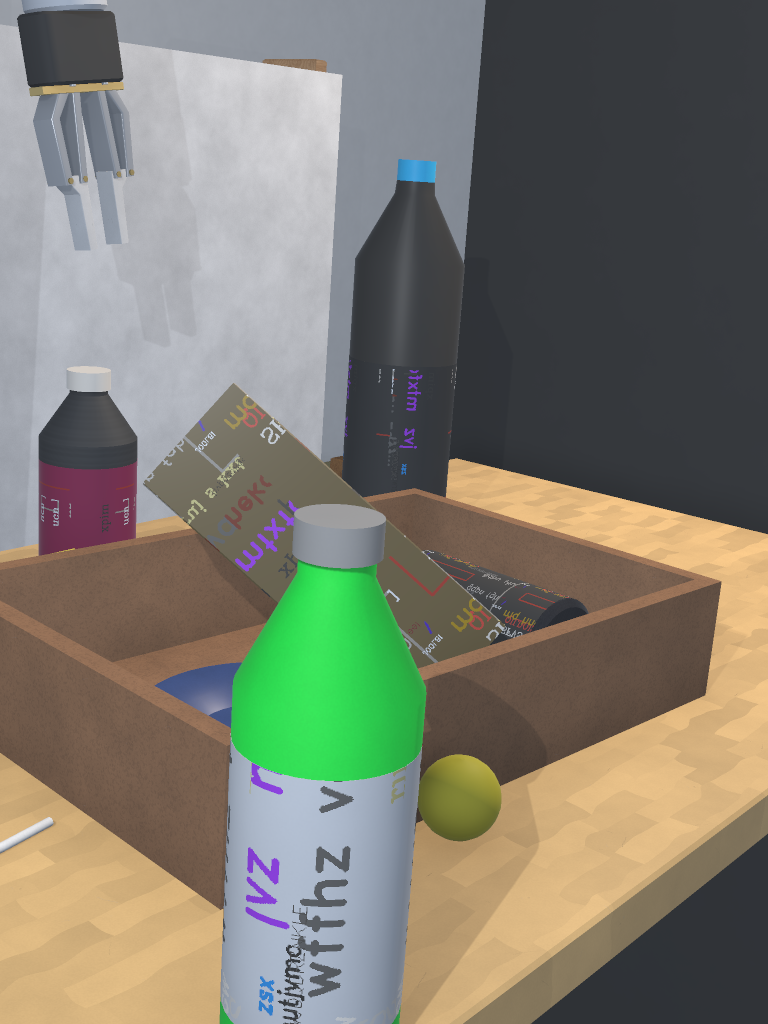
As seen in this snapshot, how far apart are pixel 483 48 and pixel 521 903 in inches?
38.96

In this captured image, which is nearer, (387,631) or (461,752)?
(387,631)

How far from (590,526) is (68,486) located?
1.652ft

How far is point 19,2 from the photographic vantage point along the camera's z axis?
3.546 metres

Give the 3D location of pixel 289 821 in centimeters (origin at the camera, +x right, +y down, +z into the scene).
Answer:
(-3.0, 9.9, 41.0)

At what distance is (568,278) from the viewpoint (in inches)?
50.50

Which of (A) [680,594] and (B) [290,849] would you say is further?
(A) [680,594]

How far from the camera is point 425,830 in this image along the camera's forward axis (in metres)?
0.611

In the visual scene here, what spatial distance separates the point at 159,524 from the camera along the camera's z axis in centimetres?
108.2

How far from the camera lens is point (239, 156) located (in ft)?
4.488

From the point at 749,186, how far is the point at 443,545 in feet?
1.573

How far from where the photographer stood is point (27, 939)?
19.93 inches

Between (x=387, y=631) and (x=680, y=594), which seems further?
(x=680, y=594)

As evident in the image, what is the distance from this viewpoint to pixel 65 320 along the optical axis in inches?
49.03

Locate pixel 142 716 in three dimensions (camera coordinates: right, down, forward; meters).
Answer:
(-0.105, 0.089, 0.557)

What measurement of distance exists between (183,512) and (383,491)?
0.386 m

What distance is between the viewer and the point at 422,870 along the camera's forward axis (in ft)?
1.890
